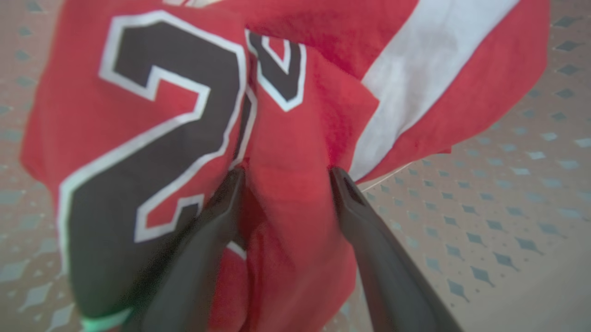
the spot at pixel column 467, row 69 camera range (millimetres) = 91
the spot at pixel column 405, row 194 depth estimate (millimetres) = 155
the spot at pixel column 455, row 170 range from camera (millimetres) = 146
the spot at pixel column 467, row 285 z distance from camera (millimetres) = 95
the spot at pixel column 415, row 36/the spot at pixel column 404, row 180 closer to camera = spot at pixel column 415, row 36
the spot at pixel column 477, row 256 z distance from camera (millimetres) = 101
range the spot at pixel column 404, row 180 to the spot at pixel column 405, row 194 (millimetres) = 14
